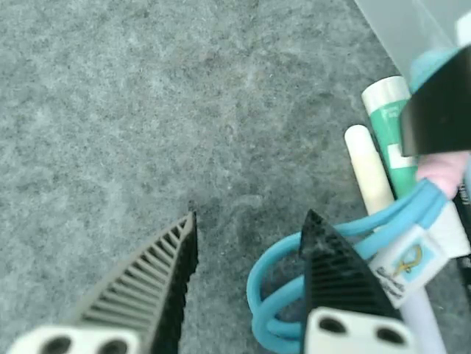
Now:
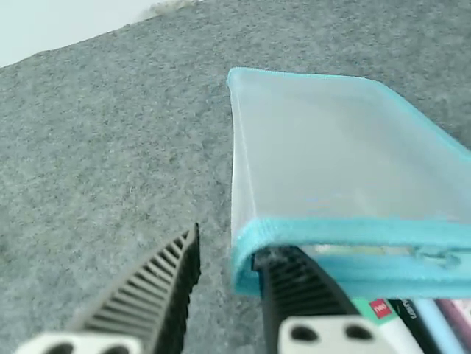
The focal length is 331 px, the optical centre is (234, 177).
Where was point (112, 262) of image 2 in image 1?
[91, 64]
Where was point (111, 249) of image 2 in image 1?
[91, 47]
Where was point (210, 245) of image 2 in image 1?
[227, 68]
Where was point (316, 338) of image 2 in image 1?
on the gripper
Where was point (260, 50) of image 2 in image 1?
out of view
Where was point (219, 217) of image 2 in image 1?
[245, 36]
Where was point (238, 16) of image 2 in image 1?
out of view
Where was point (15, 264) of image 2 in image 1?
out of view
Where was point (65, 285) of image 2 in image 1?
[25, 81]
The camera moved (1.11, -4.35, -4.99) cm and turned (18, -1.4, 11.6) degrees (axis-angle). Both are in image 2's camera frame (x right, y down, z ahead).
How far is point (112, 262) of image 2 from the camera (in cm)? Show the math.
Same point in image 1: (91, 64)
Lens distortion: small
Without the rotation = (91, 64) rotated by (-18, 1.4, -11.6) degrees = (98, 200)
Shift in y = 200 − 262 = -62 px
Pixels from centre = 200 − 177 = 23 px
Depth = (focal length × move down − pixels from centre × move ahead) ÷ shift = (331 × (-4.35) − 23 × (-4.99)) ÷ (-62) = (-1439.85 − (-114.77)) ÷ (-62) = -1325.08 ÷ (-62) = 21.4 cm
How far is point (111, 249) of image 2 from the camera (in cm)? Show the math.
Same point in image 1: (91, 47)
Lens distortion: small
Without the rotation = (91, 47) rotated by (-18, 1.4, -11.6) degrees = (97, 185)
Shift in y = 185 − 249 = -64 px
Pixels from centre = 185 − 177 = 8 px
Depth = (focal length × move down − pixels from centre × move ahead) ÷ shift = (331 × (-4.35) − 8 × (-4.99)) ÷ (-64) = (-1439.85 − (-39.92)) ÷ (-64) = -1399.93 ÷ (-64) = 21.9 cm
